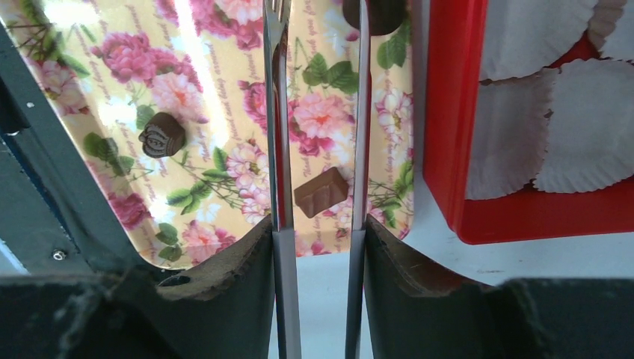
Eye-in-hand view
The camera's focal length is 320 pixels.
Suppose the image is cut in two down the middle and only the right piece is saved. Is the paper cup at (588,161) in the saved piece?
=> yes
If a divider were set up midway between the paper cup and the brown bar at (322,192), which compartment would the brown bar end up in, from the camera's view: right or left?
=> left
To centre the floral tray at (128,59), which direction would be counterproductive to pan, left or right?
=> right
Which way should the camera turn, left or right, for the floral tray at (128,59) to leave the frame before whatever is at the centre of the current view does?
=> right
